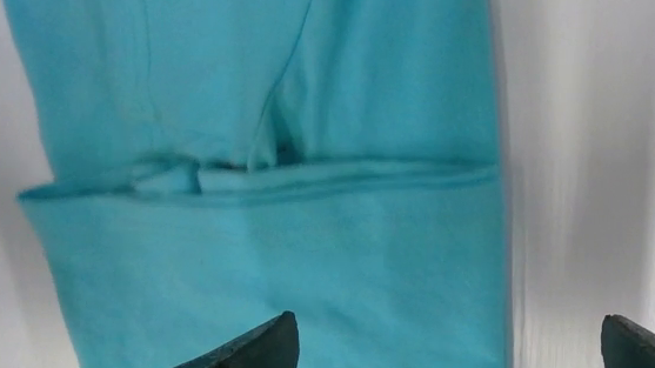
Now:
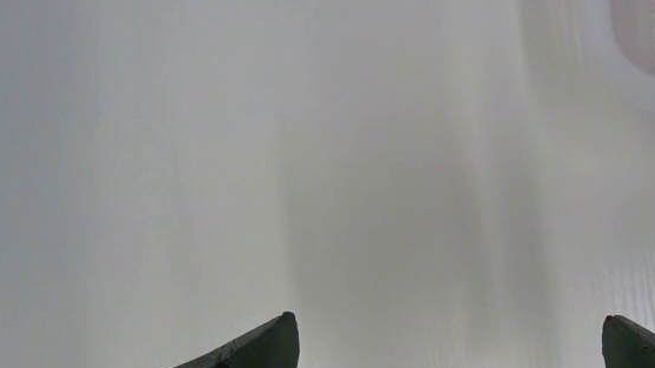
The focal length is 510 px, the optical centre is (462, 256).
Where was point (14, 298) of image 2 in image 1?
[37, 238]
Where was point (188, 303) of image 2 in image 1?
[283, 292]
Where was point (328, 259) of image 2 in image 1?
[514, 265]
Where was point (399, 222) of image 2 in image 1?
[650, 225]
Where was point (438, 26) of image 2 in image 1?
out of view
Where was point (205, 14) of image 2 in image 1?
out of view
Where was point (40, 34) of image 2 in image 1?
out of view
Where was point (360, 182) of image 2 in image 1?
[589, 143]
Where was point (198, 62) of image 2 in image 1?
out of view
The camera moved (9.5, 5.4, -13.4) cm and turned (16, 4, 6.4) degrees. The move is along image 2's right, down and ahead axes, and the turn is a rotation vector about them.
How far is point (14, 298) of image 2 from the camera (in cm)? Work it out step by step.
In image 1: (37, 238)
Lens distortion: too large to triangulate
Depth by eye ≈ 36.4 cm
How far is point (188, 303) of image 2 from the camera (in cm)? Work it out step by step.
In image 1: (283, 292)
Lens distortion: small
Corrected for the turn = (283, 292) rotated by (-16, -4, -6.4) degrees = (242, 470)
Shift in y = 470 - 303 = 167 px
Pixels from centre = 470 - 256 = 214 px
Depth = (focal length * move down - pixels from centre * move ahead) / shift = (510 * 5.4 - 214 * (-13.4)) / 167 = (2754 - (-2867.6)) / 167 = 5621.6 / 167 = 33.7 cm
